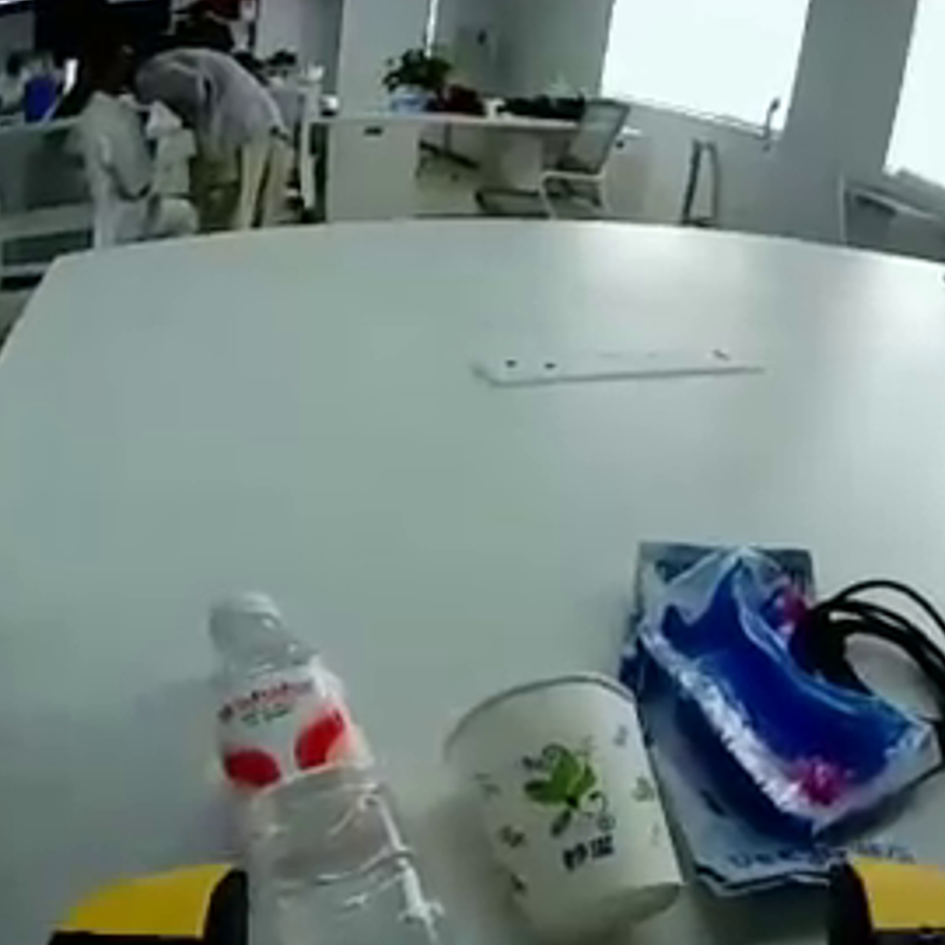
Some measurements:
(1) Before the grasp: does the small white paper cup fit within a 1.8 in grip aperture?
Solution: no
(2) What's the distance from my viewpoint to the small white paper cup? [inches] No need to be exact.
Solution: Around 9 in.
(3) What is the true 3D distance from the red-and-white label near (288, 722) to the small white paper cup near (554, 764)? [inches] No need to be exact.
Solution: Looks like 4 in.
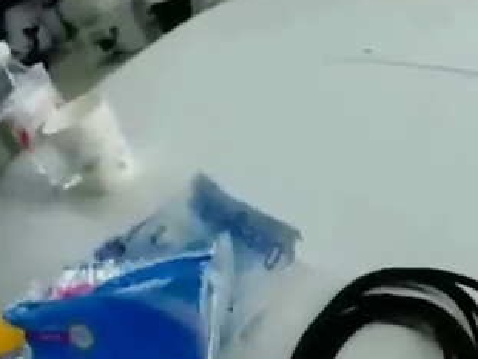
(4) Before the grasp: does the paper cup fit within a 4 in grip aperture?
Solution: yes
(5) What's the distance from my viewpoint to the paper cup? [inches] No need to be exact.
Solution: Around 10 in.
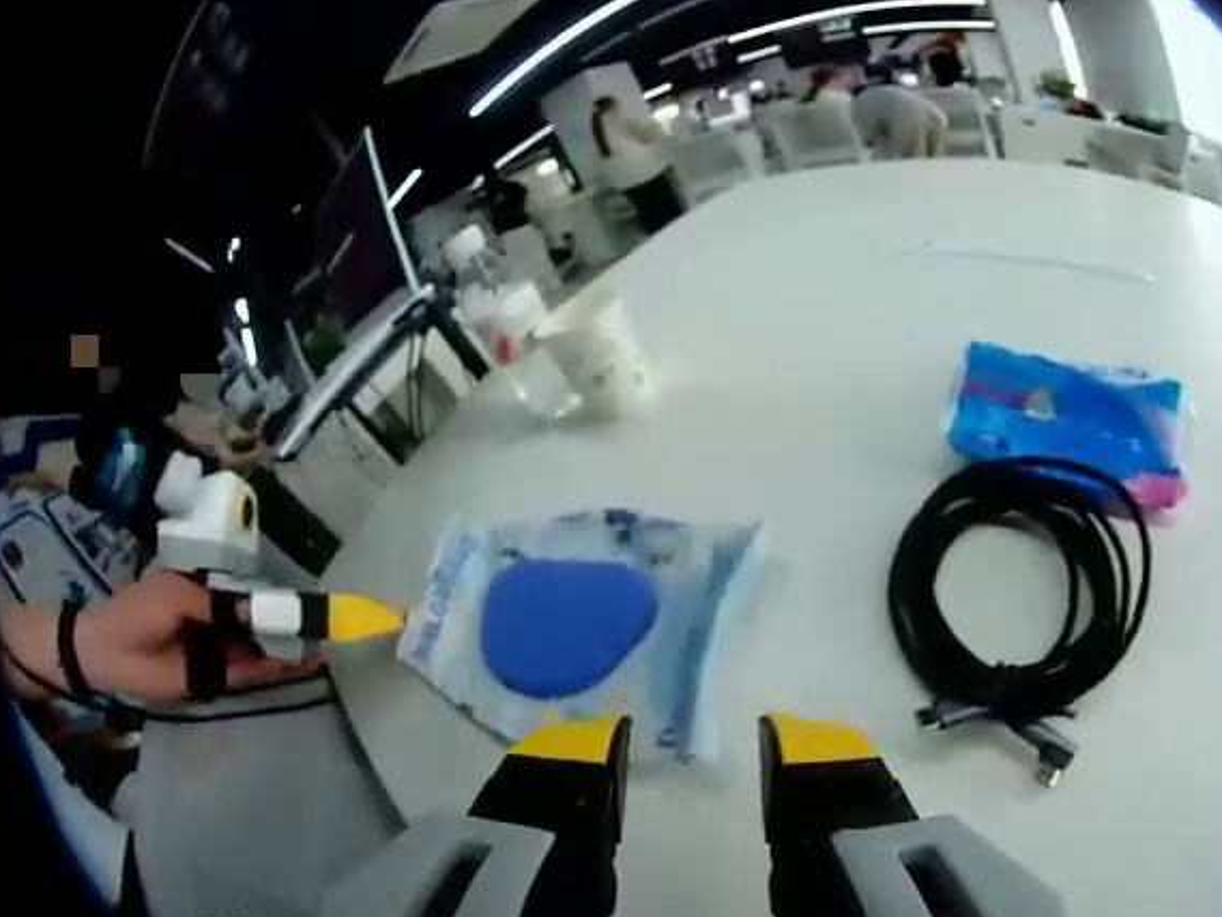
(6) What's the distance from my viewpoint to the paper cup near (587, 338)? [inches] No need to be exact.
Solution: Around 11 in.
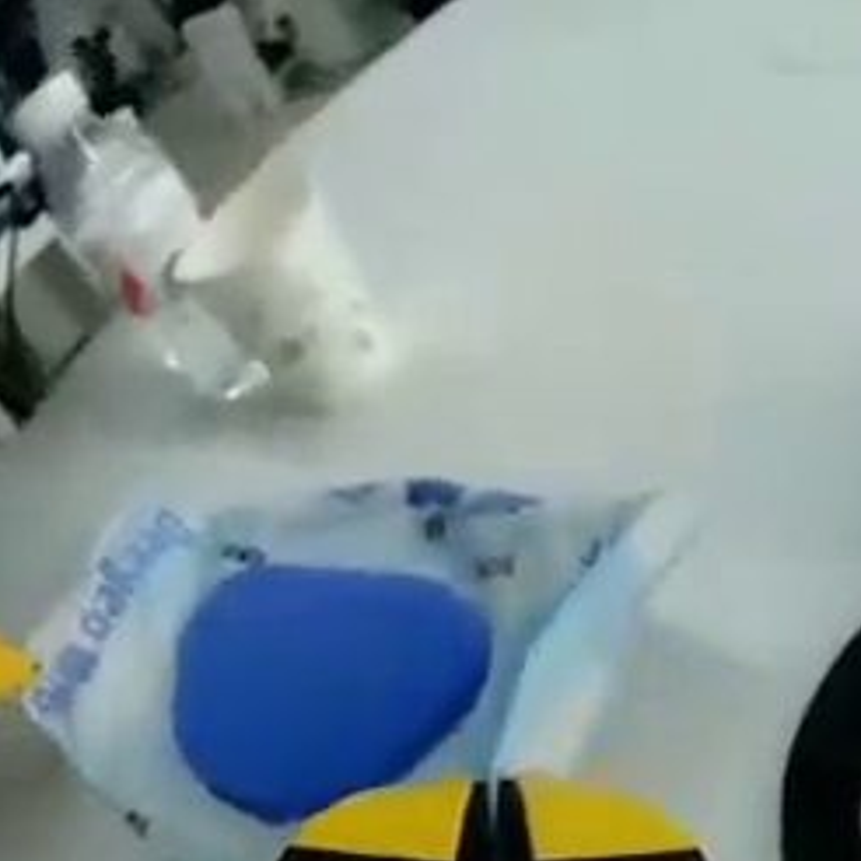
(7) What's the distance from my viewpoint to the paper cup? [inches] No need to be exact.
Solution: Around 10 in.
